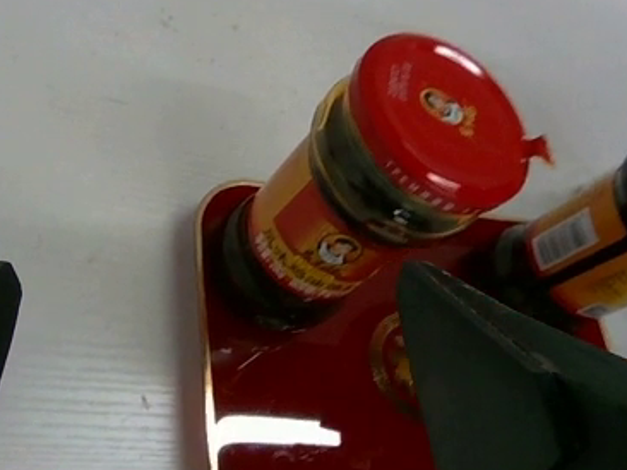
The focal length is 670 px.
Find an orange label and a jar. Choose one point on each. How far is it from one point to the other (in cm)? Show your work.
Orange label: at (304, 246), depth ≈ 24.7 cm
Jar: at (415, 146), depth ≈ 19.8 cm
Difference across the image ≈ 4.2 cm
Depth difference = 24.7 − 19.8 = 4.9 cm
Total distance = √(difference across the image² + depth difference²) = √(4.2² + 4.9²) = 6.5 cm
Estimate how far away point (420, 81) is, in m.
0.21
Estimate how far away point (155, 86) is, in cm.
35.1
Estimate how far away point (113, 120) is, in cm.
33.0
